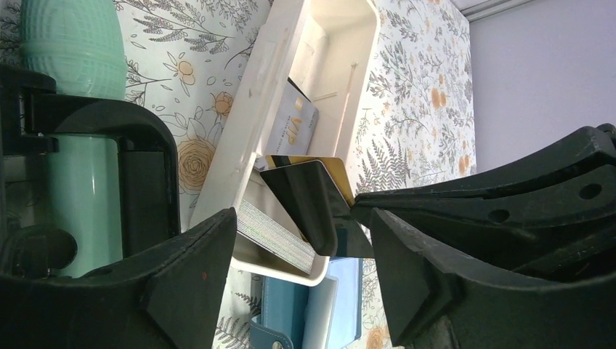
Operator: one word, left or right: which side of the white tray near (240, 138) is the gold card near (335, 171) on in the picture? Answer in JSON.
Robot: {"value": "right"}
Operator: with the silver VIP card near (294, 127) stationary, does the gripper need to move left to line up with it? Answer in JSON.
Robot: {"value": true}
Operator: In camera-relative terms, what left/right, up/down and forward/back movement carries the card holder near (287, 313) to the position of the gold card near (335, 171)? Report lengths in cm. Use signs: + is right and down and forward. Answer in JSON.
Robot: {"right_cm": 3.5, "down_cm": -12.3, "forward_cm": -9.6}
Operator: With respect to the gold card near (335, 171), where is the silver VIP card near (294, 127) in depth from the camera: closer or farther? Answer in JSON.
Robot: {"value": "farther"}
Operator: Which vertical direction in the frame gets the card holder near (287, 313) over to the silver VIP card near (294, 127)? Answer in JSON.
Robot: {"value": "up"}
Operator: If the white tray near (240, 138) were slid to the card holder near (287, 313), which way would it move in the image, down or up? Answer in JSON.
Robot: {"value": "down"}
